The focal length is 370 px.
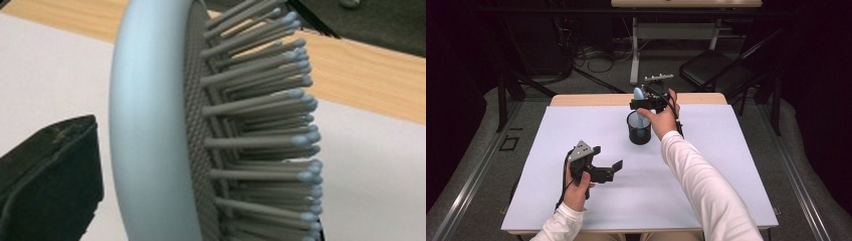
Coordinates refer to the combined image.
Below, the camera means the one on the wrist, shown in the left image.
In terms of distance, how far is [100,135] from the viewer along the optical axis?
334mm

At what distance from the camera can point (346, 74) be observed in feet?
1.174

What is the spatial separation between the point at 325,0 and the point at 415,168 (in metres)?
1.206

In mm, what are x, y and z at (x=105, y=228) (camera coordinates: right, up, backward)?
(-78, -79, -286)

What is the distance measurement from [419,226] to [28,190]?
0.264m

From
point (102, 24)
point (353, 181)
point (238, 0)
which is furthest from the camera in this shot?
point (238, 0)

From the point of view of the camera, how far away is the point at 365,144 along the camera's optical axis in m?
0.292

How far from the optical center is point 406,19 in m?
1.239

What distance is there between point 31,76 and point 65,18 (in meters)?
0.114

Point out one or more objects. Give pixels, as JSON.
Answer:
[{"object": "brush", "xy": [170, 156]}]

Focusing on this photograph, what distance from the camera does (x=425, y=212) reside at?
0.256 m

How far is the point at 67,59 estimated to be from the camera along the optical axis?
1.282 ft

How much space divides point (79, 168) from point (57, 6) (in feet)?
1.505

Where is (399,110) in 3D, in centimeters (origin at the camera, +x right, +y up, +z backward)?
(17.2, 0.9, -32.8)

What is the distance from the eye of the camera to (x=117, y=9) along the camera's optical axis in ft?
1.508

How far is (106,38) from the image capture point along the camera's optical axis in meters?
0.434

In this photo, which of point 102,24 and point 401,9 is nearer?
point 102,24
